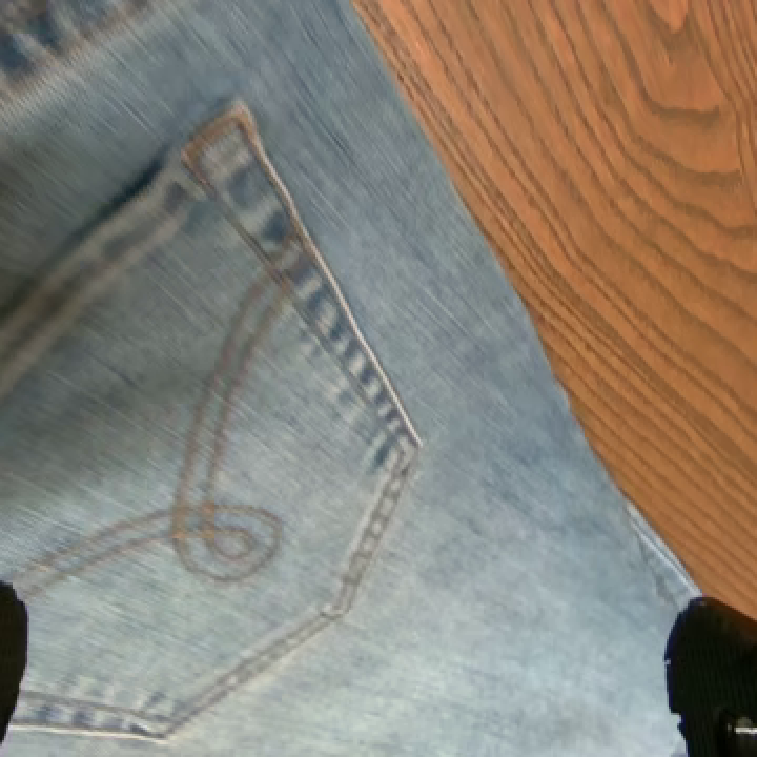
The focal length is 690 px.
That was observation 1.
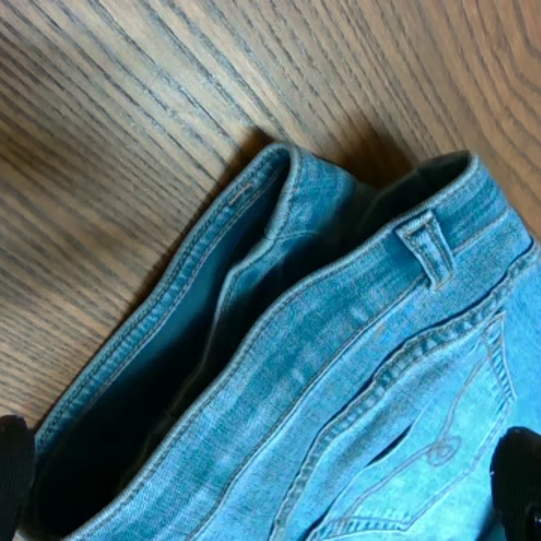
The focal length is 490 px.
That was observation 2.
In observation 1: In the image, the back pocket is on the left.
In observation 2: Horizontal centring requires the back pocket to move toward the left.
